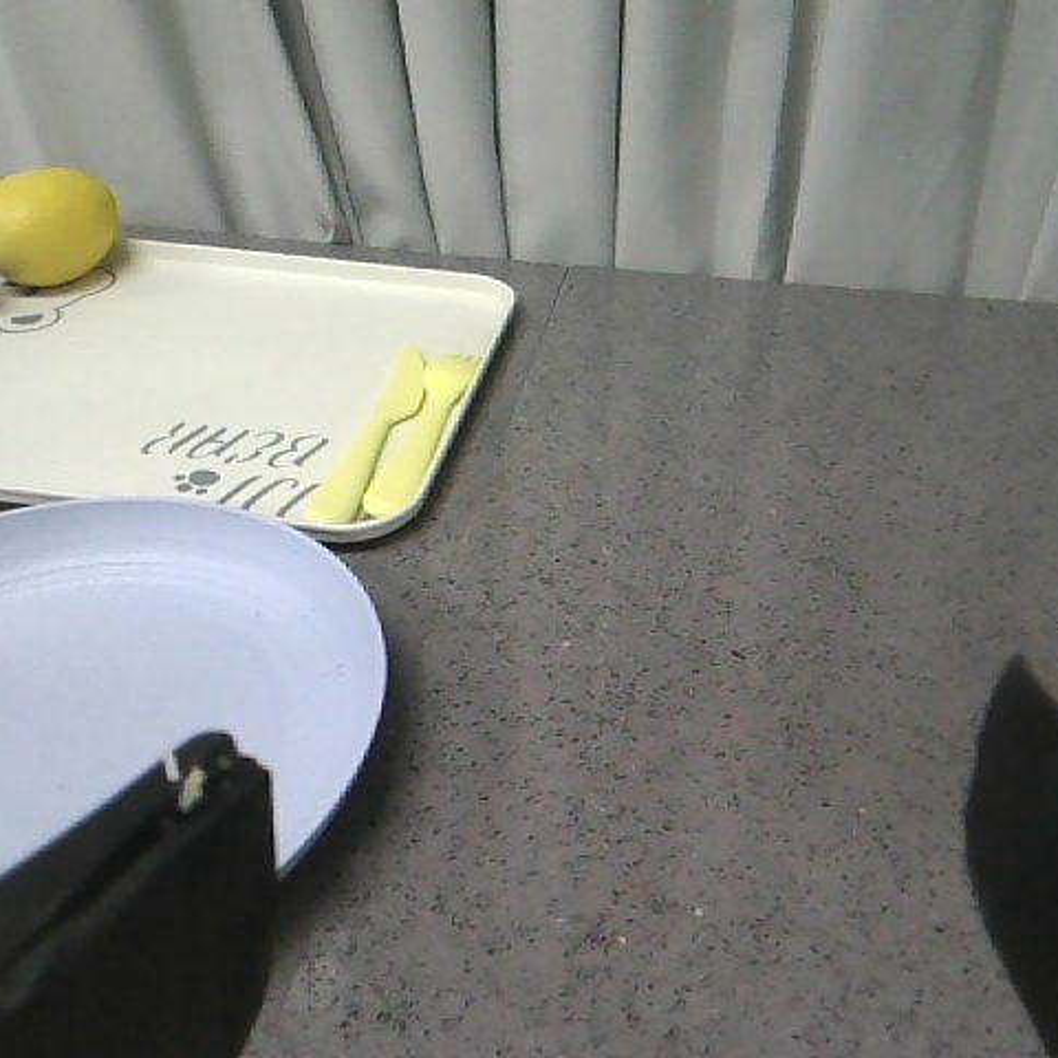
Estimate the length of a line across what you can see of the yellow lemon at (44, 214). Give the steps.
Actual size ≈ 6.4 cm
Opposite edges: (34, 171), (61, 282)
Size in pixels = √((61 - 34)² + (282 - 171)²) = 114 px
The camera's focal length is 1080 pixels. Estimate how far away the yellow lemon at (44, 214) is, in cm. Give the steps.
Distance from the camera = focal length · actual size / size in pixels = 1080 · 6.4 / 114 = 60.6 cm
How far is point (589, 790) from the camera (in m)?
0.368
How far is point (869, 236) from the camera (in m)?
0.684
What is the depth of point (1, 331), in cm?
61.0
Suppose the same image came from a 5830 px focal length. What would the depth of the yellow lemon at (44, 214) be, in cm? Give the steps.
Distance from the camera = focal length · actual size / size in pixels = 5830 · 6.4 / 114 = 327.3 cm
